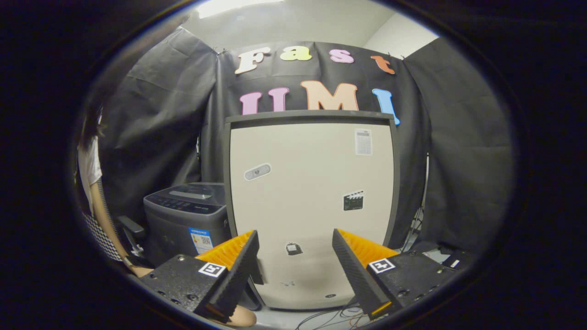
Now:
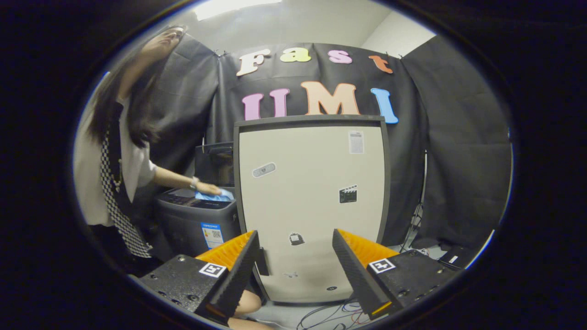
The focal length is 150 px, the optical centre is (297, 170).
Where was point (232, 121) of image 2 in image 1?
[226, 118]
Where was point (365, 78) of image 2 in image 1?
[367, 78]
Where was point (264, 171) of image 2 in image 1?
[258, 173]
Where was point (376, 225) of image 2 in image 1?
[383, 231]
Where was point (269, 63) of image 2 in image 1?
[269, 62]
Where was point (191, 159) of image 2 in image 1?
[184, 159]
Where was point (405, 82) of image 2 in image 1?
[407, 83]
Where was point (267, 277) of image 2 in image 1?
[262, 285]
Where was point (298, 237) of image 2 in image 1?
[295, 247]
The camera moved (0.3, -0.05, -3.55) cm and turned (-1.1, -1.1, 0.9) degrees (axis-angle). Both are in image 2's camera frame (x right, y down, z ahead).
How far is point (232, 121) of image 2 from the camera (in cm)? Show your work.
Match in image 1: (226, 118)
Lens distortion: too large to triangulate
Estimated depth ~ 67.2 cm
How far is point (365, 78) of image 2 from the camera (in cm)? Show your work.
Match in image 1: (367, 78)
Lens distortion: too large to triangulate
Estimated depth ~ 62.1 cm
